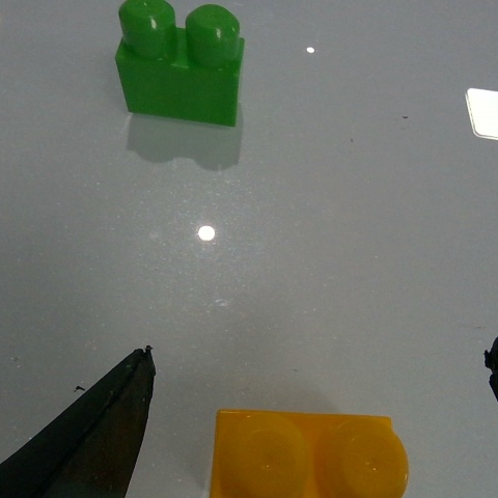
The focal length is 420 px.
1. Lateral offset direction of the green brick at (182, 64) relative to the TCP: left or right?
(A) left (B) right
A
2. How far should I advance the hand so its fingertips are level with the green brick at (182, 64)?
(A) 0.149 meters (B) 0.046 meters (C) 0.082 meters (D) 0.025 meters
A
